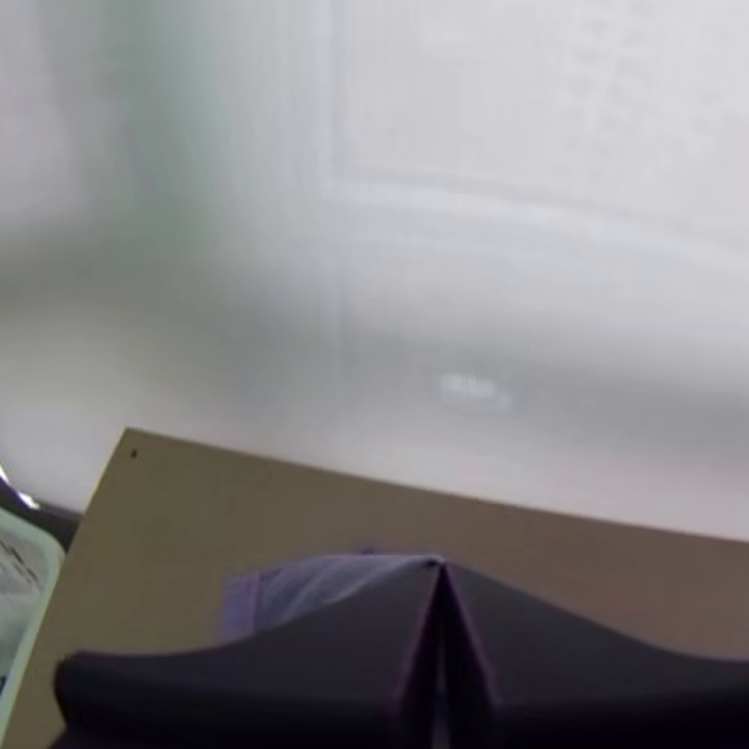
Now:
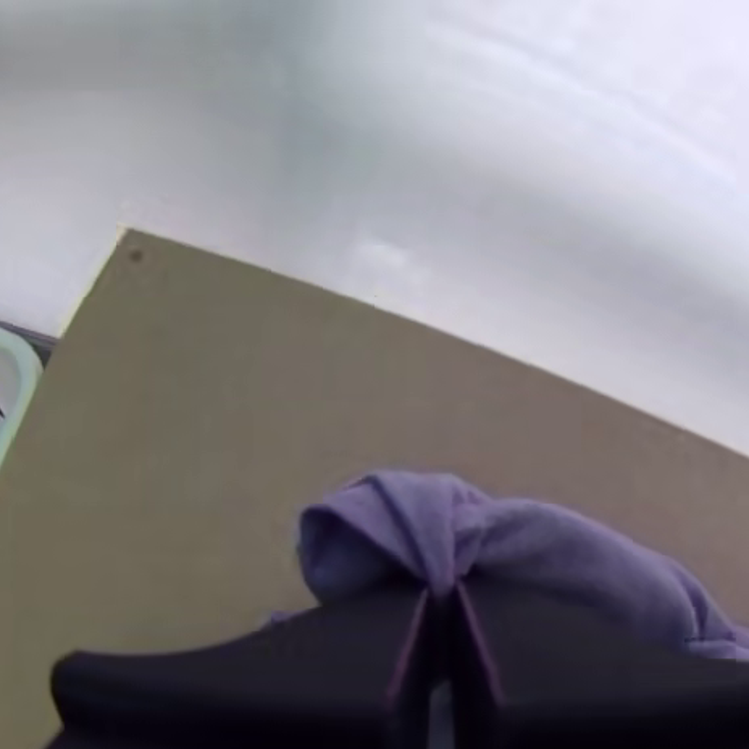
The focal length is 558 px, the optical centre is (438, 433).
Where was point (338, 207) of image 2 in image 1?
[295, 386]
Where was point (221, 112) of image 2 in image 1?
[170, 318]
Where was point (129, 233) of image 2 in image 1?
[128, 433]
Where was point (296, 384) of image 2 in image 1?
[277, 560]
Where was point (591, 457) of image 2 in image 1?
[589, 589]
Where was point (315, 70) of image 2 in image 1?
[227, 268]
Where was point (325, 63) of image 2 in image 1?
[232, 261]
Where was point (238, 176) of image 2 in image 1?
[204, 371]
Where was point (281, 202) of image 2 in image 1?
[248, 389]
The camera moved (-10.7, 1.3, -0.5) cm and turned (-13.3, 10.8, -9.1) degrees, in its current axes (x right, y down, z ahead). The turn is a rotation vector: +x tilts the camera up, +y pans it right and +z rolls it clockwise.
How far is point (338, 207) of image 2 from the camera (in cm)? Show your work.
In image 1: (295, 386)
Lens distortion: too large to triangulate
Estimated depth ~ 41.1 cm
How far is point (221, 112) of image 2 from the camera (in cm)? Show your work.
In image 1: (170, 318)
Lens distortion: too large to triangulate
Estimated depth ~ 33.2 cm
